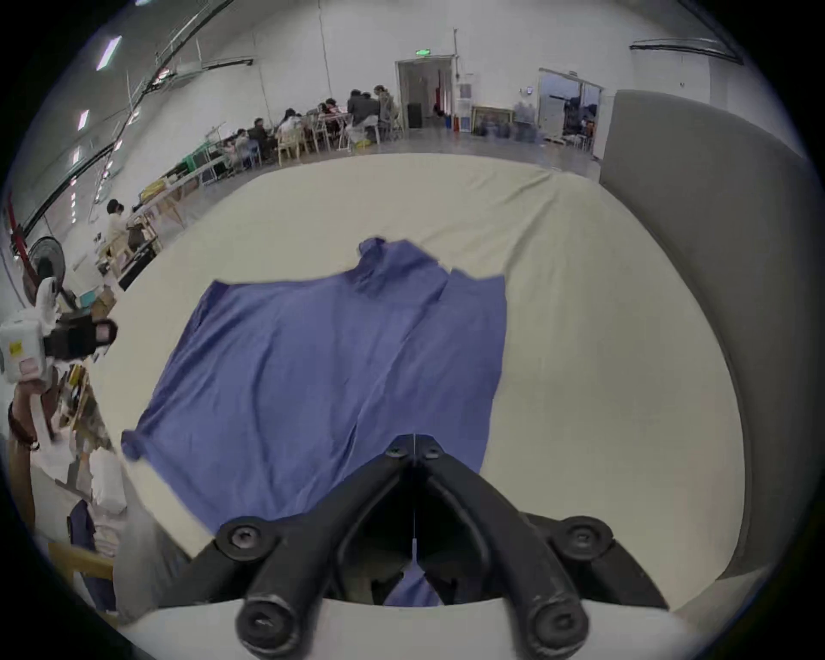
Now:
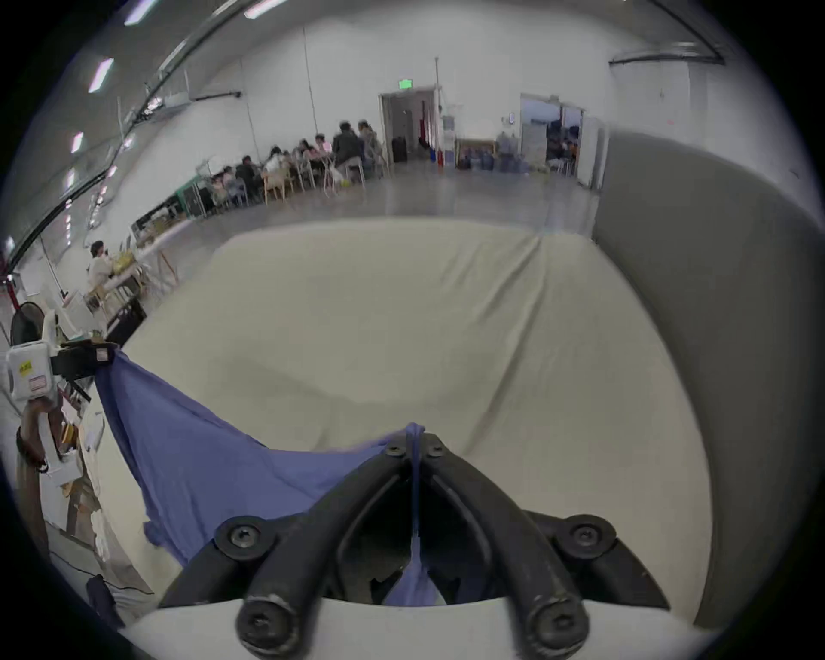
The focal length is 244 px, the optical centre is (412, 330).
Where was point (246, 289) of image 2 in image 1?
[283, 199]
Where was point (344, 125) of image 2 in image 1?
[357, 93]
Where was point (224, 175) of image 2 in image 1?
[236, 138]
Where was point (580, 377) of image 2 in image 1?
[590, 248]
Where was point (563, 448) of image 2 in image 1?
[584, 285]
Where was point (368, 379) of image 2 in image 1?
[409, 231]
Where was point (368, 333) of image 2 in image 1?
[406, 209]
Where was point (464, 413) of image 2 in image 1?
[496, 251]
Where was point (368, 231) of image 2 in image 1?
[396, 160]
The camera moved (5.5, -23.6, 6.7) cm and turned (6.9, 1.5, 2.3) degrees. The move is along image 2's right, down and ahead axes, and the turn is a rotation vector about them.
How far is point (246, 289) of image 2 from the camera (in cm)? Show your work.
Same point in image 1: (283, 199)
Lens distortion: too large to triangulate
Estimated depth ≈ 71.6 cm
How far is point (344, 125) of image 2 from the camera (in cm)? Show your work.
Same point in image 1: (357, 93)
Lens distortion: too large to triangulate
Estimated depth ≈ 351.7 cm
